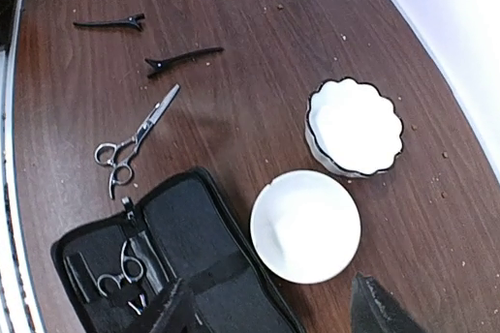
- As the camera sees it, how much left or right, up or down, and forward or back does the scalloped white bowl at pixel (355,126) need to travel to get to the open black zip case at pixel (196,248)? Use meters. Roughly is fine. Use signs: + is right and down and forward. Answer in JSON.
- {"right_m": -0.19, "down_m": 0.12, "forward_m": -0.13}
- To bring the round white bowl at pixel (303,224) into line with the stationary gripper, toward which side of the picture should it be moved? Answer in JSON.
- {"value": "left"}
- Relative to the scalloped white bowl at pixel (355,126), is the round white bowl at pixel (303,224) up or down in the image? Answer in JSON.
- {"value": "down"}
